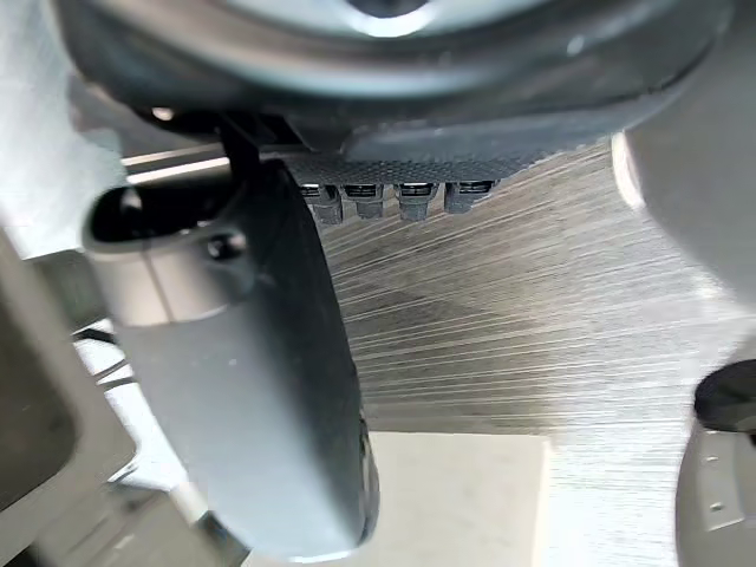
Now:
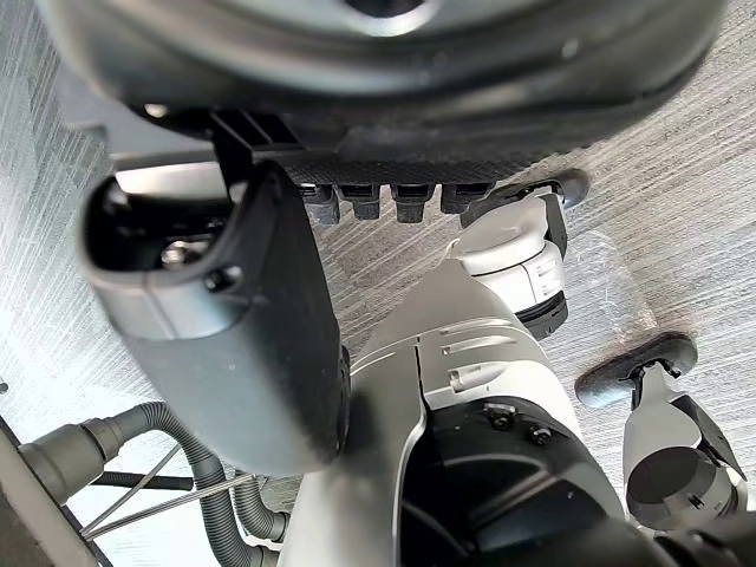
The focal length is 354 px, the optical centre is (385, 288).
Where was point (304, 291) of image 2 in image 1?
on the gripper
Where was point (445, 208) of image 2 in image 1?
on the gripper
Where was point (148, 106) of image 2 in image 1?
on the gripper
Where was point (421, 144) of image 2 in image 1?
on the gripper
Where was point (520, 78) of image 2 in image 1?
on the gripper
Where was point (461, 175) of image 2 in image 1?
on the gripper
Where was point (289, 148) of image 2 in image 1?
on the gripper
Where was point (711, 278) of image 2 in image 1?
out of view
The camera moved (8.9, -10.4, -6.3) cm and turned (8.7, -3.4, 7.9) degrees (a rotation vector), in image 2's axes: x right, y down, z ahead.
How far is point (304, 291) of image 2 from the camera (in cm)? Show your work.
Match in image 1: it moves with the camera, so can't triangulate
Estimated depth ≈ 6.7 cm
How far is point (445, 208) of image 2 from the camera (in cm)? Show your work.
Match in image 1: it moves with the camera, so can't triangulate
Estimated depth ≈ 12.4 cm
